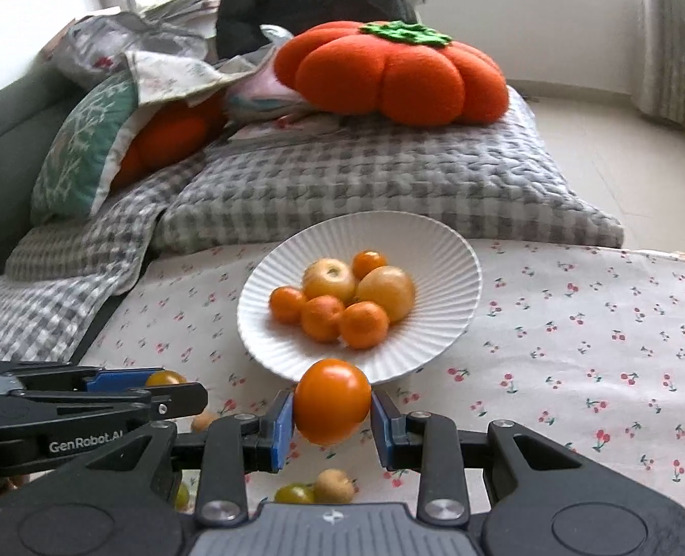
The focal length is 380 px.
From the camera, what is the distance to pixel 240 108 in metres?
0.644

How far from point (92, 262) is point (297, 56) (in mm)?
441

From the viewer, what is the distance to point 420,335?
28.5 centimetres

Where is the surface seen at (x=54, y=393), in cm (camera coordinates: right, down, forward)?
(-12.8, 4.8, 12.7)

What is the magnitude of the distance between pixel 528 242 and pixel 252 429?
0.363m

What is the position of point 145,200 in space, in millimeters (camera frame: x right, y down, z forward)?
(-305, -127, 526)

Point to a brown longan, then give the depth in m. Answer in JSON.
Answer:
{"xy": [333, 485], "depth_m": 0.217}

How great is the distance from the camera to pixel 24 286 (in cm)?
50.0

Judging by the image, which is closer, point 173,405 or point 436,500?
point 436,500

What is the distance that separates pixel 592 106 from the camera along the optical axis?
1692 millimetres

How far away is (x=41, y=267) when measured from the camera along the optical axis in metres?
0.568

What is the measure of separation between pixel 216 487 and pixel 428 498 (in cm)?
3.9

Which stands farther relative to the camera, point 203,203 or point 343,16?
point 343,16

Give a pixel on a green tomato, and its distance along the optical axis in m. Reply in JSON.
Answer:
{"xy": [295, 493], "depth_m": 0.215}

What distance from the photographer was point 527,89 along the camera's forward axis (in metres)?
1.892

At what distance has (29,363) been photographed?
0.169 metres

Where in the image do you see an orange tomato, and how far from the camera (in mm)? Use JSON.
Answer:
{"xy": [332, 400], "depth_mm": 131}

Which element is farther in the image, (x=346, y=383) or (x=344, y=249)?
(x=344, y=249)

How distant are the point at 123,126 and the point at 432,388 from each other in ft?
2.037

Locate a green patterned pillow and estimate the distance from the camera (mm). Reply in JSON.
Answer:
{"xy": [80, 154], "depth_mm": 499}

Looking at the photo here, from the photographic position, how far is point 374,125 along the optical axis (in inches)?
21.24
